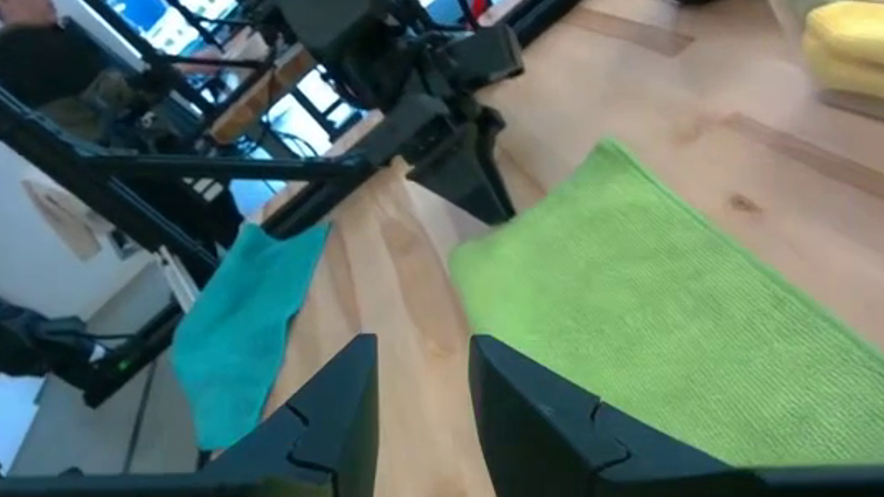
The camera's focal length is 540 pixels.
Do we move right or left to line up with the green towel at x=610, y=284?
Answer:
The green towel at x=610, y=284? right.
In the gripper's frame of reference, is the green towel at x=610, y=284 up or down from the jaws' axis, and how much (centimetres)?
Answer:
Go 6.8cm down.
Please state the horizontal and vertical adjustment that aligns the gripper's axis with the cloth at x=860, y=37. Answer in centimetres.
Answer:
The gripper should go 21.8cm to the right and 6.9cm up.
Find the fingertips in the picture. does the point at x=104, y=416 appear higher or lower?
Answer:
The point at x=104, y=416 is lower in the picture.
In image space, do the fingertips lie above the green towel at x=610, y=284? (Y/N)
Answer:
N.
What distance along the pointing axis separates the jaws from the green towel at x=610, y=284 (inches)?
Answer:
8.0in in the pointing direction.
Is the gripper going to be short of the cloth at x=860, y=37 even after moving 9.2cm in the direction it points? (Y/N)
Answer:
Y
